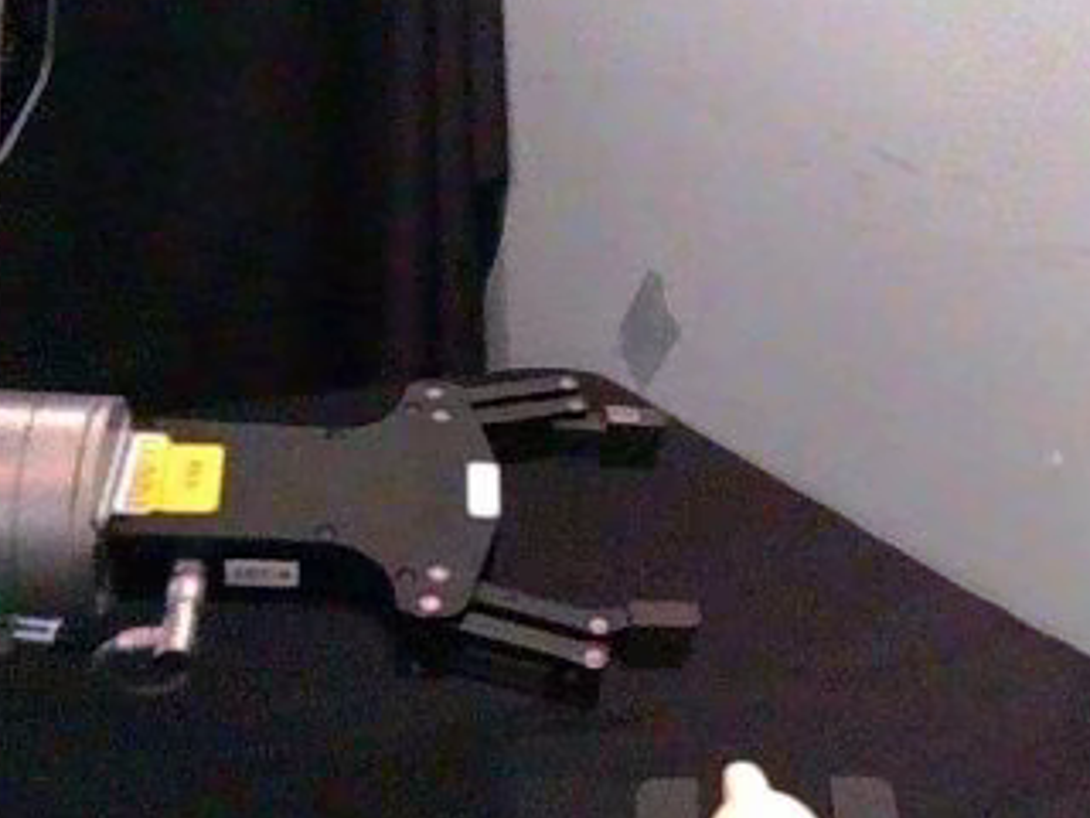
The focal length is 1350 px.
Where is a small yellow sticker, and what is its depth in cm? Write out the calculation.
Position in the image: (175, 472)
Opposite edges: (134, 473), (223, 473)
Size in the image = 223 - 134 = 89 px
Real size: about 2.2 cm
Depth = focal length * real size / size in the image = 1350 * 2.2 / 89 = 33.4 cm
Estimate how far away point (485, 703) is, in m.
0.507
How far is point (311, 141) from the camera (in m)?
0.943
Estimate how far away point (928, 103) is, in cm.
60.8
